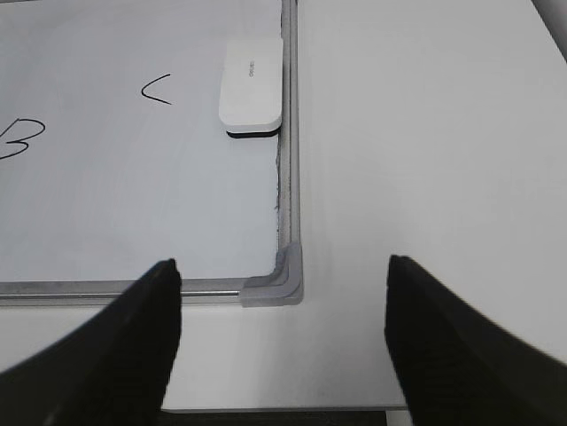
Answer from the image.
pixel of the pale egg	not in view
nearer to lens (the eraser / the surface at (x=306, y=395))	surface at (x=306, y=395)
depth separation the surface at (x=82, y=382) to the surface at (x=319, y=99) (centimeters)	36.0
